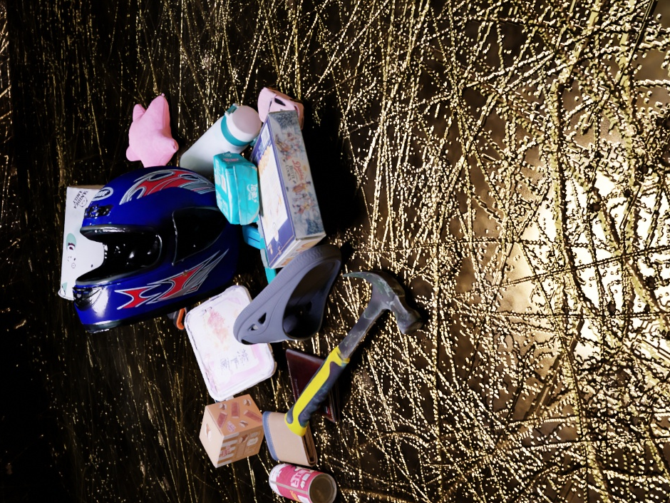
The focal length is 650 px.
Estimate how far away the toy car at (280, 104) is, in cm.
98.2
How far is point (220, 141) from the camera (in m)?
1.093
